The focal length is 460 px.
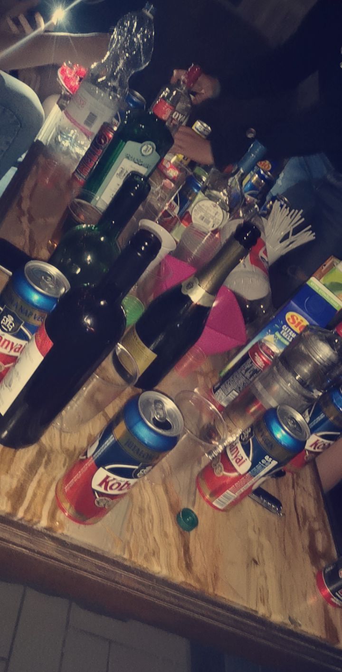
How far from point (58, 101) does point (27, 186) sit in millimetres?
505

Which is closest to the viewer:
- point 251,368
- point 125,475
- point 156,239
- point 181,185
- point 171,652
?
point 125,475

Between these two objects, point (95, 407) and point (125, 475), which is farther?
point (95, 407)

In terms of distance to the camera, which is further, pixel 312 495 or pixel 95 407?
pixel 312 495

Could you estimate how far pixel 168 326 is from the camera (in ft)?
3.18

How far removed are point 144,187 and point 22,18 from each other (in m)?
1.26

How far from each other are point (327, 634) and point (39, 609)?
93cm

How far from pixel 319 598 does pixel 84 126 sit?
1229 millimetres

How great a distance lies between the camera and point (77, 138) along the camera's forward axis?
129 cm

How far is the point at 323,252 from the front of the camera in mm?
2189

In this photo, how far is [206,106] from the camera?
6.89 feet

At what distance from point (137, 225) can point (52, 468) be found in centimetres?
64

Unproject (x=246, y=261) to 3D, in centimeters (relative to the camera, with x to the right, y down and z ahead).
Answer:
(19, -19, 119)

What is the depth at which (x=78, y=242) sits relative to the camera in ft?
3.18

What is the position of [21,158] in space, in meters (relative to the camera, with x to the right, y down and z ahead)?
(-0.62, -0.73, 1.92)

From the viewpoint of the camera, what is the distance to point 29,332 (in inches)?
25.9

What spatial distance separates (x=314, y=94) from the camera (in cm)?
236

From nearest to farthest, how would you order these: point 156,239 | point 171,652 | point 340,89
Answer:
point 156,239 < point 171,652 < point 340,89

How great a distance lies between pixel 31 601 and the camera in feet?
4.72

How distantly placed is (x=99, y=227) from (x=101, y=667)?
1330mm

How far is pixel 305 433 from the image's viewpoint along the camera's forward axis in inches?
31.5

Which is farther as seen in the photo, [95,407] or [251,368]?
[251,368]

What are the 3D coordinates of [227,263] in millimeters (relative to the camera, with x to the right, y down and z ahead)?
(104, -132, 849)
